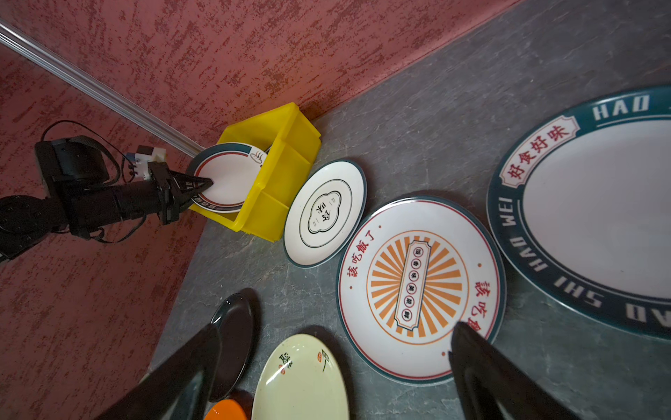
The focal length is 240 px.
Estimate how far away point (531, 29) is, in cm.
29.9
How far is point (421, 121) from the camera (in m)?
0.351
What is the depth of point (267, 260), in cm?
45.7
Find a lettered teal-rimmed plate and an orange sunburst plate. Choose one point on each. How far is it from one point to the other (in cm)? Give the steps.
Lettered teal-rimmed plate: at (598, 218), depth ≈ 18.7 cm
Orange sunburst plate: at (418, 287), depth ≈ 25.1 cm
Difference across the image ≈ 14.1 cm
Depth difference = 25.1 - 18.7 = 6.4 cm
Total distance = √(difference across the image² + depth difference²) = √(14.1² + 6.4²) = 15.5 cm
